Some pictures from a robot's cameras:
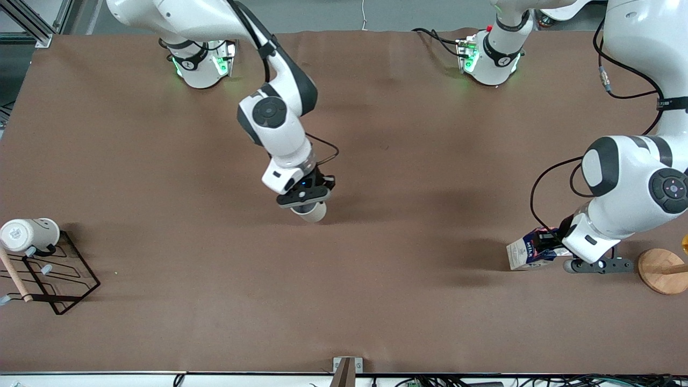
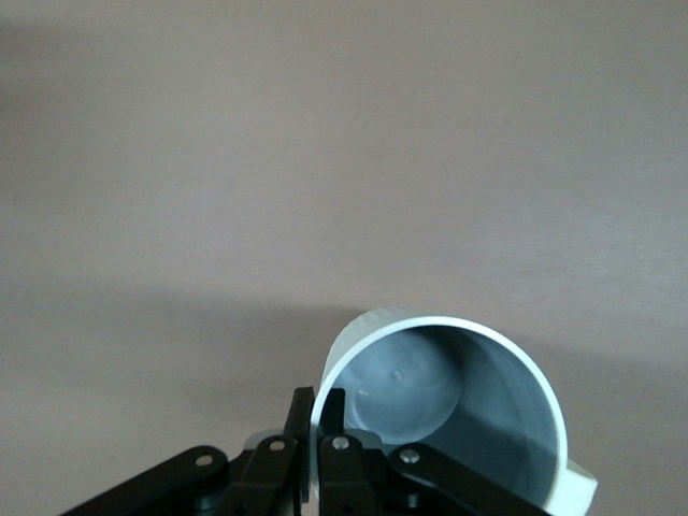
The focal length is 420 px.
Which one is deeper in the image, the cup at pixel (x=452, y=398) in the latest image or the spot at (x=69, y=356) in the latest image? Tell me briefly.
The spot at (x=69, y=356) in the latest image is the more distant one.
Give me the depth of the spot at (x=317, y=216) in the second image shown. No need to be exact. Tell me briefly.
The depth is 30 centimetres.
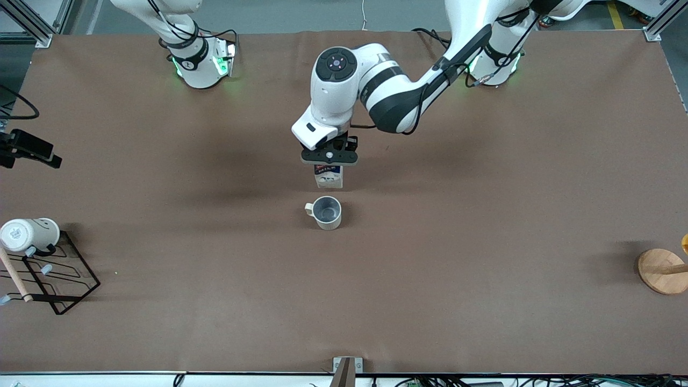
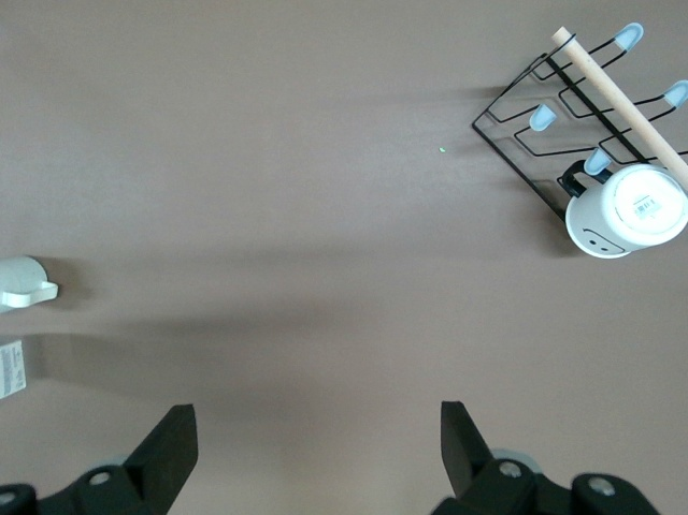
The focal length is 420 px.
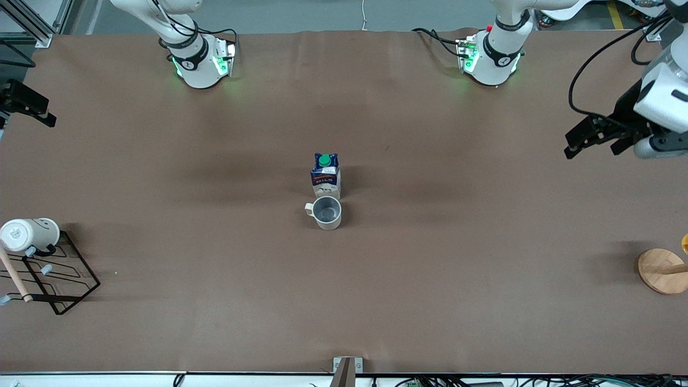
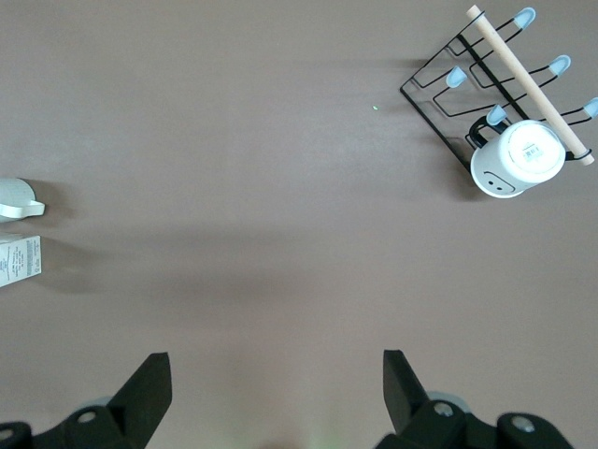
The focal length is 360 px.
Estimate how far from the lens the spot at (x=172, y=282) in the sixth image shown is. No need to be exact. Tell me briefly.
Close to 66 centimetres.
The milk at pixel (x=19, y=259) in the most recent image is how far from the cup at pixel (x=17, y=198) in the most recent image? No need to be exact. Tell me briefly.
approx 10 centimetres
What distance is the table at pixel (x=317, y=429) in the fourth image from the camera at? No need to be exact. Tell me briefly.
The depth is 64 centimetres.
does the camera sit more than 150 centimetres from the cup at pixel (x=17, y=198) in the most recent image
No.
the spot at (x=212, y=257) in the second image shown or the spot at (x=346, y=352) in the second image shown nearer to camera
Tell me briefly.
It's the spot at (x=346, y=352) in the second image shown.
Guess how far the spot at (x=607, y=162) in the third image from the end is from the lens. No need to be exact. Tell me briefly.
Roughly 42 centimetres.
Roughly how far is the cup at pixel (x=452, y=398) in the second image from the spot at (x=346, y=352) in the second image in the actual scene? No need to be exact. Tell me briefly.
It comes to 10 centimetres.
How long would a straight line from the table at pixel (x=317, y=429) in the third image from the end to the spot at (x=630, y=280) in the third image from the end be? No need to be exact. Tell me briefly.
The distance is about 51 centimetres.
